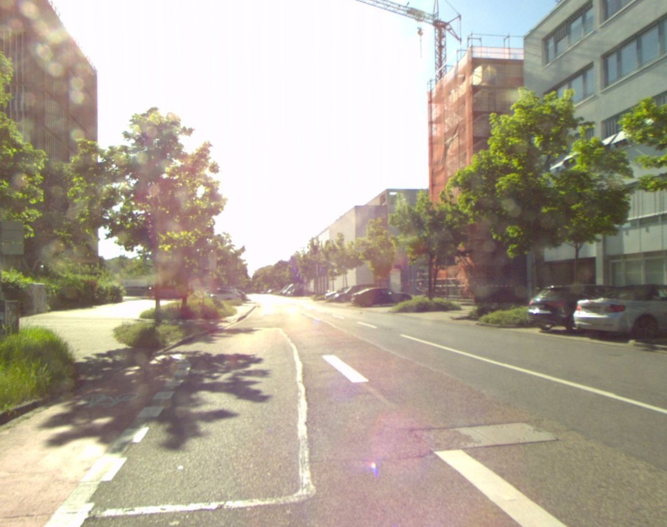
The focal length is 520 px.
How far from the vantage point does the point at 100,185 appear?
15.3m

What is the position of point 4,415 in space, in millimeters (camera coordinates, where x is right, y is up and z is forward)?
(-4114, -1898, 6179)

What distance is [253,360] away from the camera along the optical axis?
11.5m

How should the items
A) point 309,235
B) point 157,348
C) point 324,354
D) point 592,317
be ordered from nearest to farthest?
point 324,354 → point 157,348 → point 592,317 → point 309,235

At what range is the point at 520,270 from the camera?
42698mm

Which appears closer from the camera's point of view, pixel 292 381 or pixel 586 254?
pixel 292 381

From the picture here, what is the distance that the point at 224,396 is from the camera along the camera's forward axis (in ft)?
25.3

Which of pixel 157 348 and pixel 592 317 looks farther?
pixel 592 317

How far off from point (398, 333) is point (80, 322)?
43.5 ft

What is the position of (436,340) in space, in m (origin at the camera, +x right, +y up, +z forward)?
(2.85, -2.18, 14.57)

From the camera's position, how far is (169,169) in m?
16.4

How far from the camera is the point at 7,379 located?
706 centimetres

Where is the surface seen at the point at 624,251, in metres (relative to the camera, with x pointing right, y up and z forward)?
(14.83, 0.55, 27.53)

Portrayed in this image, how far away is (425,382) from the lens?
8473mm

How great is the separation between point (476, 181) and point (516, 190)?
5.49 feet

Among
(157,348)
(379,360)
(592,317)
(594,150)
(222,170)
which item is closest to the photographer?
(379,360)

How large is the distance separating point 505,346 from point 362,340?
3.81 metres

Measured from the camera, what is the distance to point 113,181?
1539 centimetres

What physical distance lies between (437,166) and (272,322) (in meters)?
31.1

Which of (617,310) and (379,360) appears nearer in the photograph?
(379,360)

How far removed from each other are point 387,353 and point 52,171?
41.2 metres

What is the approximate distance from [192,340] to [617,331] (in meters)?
11.4

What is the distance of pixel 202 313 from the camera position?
24.0 meters
